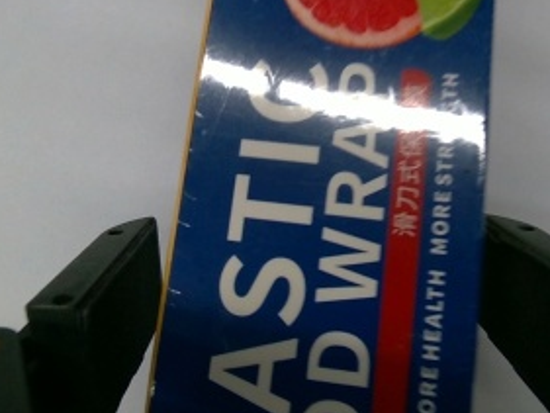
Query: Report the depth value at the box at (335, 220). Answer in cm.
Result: 8.2
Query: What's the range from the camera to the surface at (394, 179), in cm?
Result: 8.2
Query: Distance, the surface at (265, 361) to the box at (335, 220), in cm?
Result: 3.0
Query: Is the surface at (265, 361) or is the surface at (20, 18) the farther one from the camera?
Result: surface at (20, 18)
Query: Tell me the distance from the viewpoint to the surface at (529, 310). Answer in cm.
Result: 7.4
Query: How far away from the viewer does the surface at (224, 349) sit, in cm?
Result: 7.0
